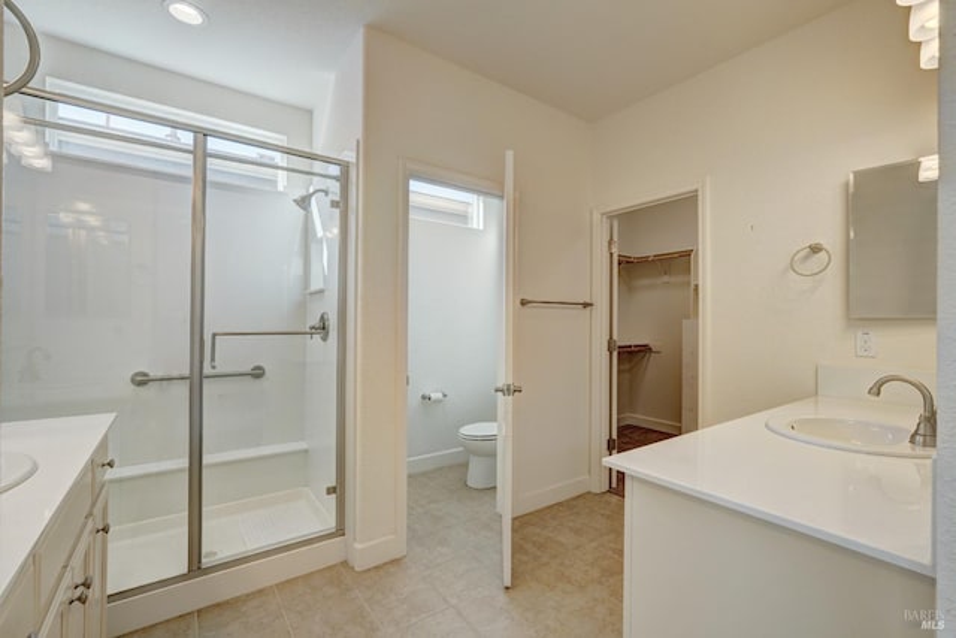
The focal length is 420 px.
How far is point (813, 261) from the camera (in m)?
2.051
